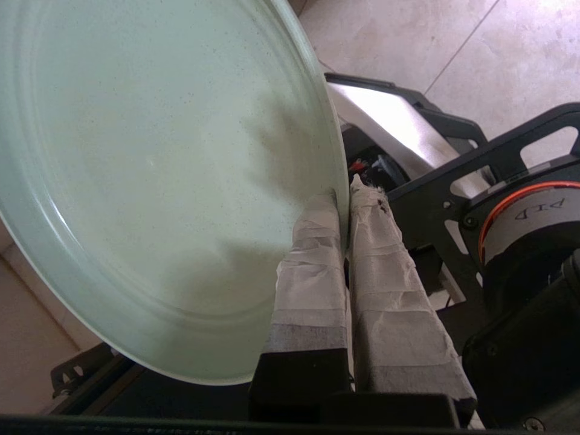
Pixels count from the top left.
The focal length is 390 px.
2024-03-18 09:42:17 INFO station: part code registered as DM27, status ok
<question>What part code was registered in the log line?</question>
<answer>The registered part code was DM27.</answer>
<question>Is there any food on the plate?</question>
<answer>No, it's empty.</answer>
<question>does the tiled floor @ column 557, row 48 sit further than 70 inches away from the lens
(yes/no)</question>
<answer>no</answer>
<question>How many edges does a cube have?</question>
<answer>A cube has twelve edges.</answer>
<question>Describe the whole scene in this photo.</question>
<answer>A gripper with two fingers wrapped in whitish tape holds the rim of a pale green plate. Black mechanical parts with cutouts, a shiny metal piece and a ring of orange can be seen on the right. Light-coloured tiles lie beneath everything.</answer>
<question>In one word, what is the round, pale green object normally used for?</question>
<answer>Serving</answer>
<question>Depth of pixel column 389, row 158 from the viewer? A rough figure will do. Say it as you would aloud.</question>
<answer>twenty-nine inches</answer>
